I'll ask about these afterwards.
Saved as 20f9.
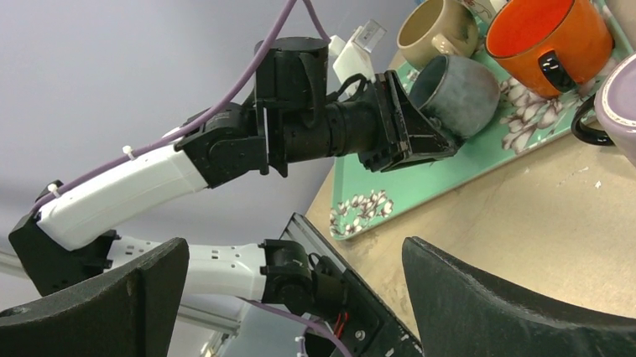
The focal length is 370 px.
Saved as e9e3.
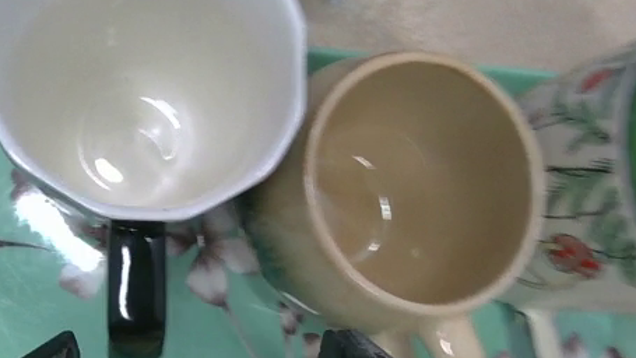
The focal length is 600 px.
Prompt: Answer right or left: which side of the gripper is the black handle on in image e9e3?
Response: left

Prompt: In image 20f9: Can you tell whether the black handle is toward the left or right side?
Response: right

